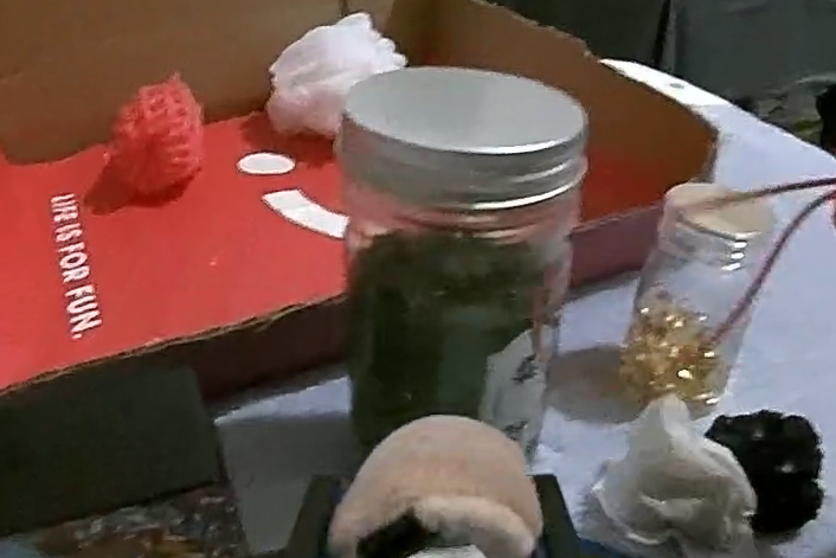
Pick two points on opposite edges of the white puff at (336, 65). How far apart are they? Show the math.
Physical size ≈ 8.6 cm
Edges: (275, 128), (374, 27)
Size in pixels = √((374 − 275)² + (128 − 27)²) = 141 px
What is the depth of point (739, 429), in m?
0.224
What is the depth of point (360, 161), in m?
0.155
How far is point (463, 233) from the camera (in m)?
0.152
